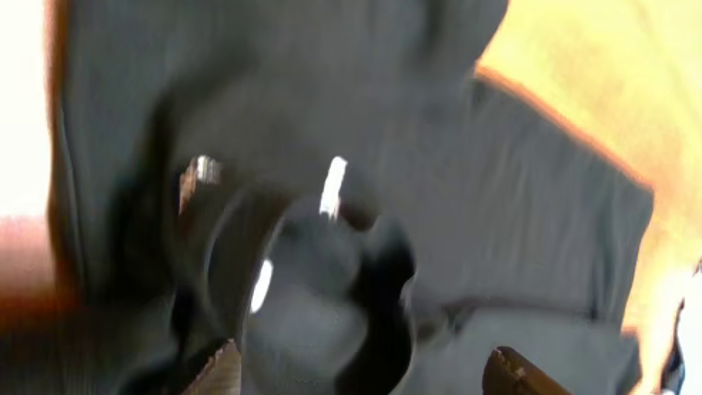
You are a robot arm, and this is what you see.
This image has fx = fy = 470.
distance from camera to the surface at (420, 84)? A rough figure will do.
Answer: 0.24 m
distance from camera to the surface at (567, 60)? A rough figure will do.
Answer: 0.34 m
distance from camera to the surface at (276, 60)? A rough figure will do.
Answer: 0.19 m
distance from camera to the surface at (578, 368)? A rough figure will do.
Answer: 0.41 m
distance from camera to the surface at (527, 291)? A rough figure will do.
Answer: 0.34 m
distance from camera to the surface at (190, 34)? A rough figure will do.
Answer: 0.16 m
